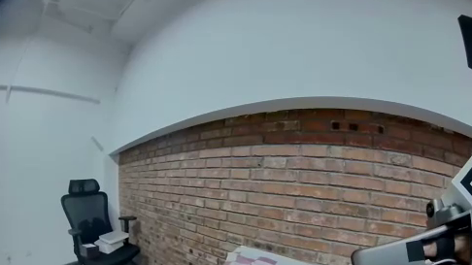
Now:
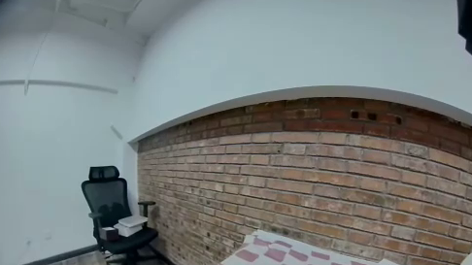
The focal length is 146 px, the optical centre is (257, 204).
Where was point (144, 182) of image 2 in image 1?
[125, 196]
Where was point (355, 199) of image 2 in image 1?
[339, 211]
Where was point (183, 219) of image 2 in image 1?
[164, 235]
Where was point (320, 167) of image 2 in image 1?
[301, 180]
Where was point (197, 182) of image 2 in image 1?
[178, 196]
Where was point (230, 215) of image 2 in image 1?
[212, 231]
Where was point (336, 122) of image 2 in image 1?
[317, 134]
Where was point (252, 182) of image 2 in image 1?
[232, 197]
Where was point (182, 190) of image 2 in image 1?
[162, 205]
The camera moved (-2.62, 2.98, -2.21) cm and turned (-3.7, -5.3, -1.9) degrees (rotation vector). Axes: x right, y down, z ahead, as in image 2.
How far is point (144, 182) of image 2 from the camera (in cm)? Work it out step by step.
Same point in image 1: (125, 196)
Lens distortion: too large to triangulate
Estimated depth ~ 155.1 cm
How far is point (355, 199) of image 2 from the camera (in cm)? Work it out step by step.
Same point in image 1: (339, 211)
Lens distortion: too large to triangulate
Estimated depth ~ 56.6 cm
